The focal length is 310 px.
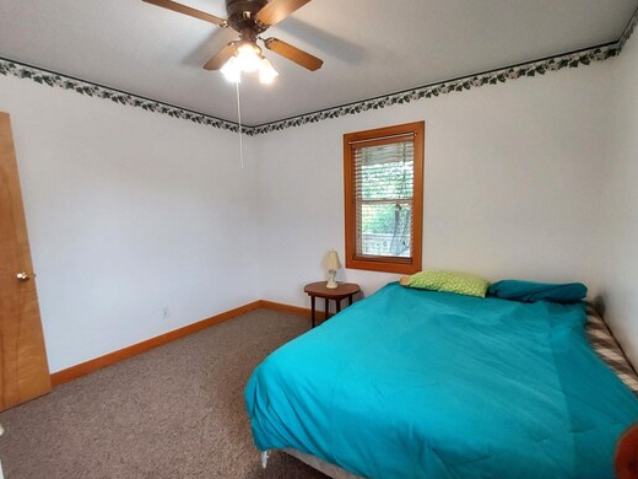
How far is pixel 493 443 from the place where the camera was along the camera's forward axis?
37.1 inches

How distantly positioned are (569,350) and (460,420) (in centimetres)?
82

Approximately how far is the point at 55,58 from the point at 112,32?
0.64 m

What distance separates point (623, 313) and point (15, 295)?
151 inches

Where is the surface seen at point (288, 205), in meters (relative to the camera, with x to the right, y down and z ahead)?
(-0.37, -0.40, 3.87)

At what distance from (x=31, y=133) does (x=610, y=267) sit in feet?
13.5

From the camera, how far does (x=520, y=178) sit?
100 inches

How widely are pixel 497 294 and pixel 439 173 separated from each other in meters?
1.15

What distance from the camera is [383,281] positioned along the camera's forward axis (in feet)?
10.7

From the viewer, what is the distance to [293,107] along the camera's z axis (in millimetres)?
3317

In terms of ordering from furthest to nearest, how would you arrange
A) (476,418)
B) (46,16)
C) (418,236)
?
1. (418,236)
2. (46,16)
3. (476,418)

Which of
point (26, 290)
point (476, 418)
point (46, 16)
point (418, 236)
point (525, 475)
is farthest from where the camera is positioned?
point (418, 236)

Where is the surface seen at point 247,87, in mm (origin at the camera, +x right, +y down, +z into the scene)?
(-620, -1291, 2769)

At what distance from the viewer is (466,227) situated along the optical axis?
110 inches

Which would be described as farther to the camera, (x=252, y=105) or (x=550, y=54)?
(x=252, y=105)

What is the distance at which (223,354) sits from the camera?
2800 mm

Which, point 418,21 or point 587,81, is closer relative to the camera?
point 418,21

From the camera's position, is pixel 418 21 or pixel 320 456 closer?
pixel 320 456

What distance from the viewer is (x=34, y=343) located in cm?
219

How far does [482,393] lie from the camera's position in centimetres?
116

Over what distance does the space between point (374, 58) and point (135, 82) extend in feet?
6.25

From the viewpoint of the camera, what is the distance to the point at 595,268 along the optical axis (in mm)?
2335

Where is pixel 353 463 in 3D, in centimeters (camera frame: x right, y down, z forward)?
(13, 86, 115)
